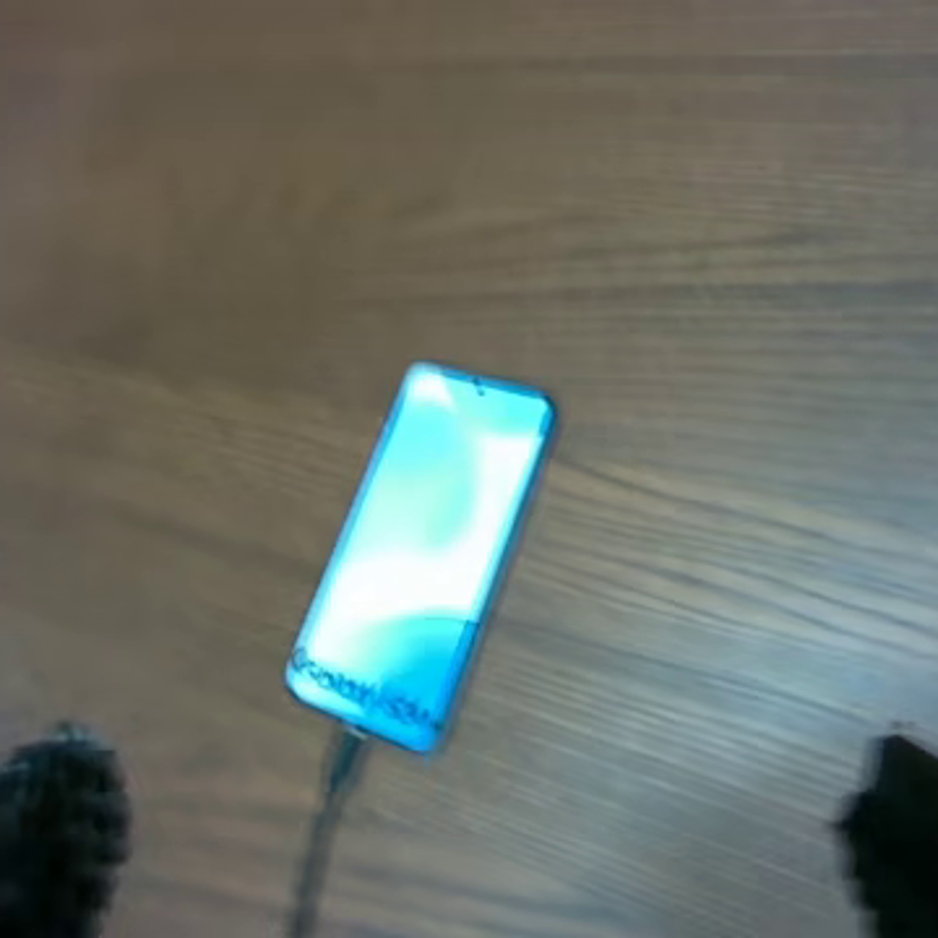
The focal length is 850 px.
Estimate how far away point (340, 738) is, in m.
0.36
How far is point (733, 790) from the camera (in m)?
0.30
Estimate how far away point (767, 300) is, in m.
0.36
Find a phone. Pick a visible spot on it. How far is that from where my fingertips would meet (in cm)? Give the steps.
Where the fingertips would meet: at (498, 775), depth ≈ 9.5 cm
Phone: at (394, 621), depth ≈ 35.6 cm
Ahead = object depth - fingertip depth = 35.6 - 9.5 = 26.1 cm
Right of the fingertips ≈ -4.4 cm
Down from the fingertips ≈ 3.1 cm
Distance = √(ahead² + right² + down²) = √(26.1² + (-4.4)² + 3.1²) = 26.6 cm
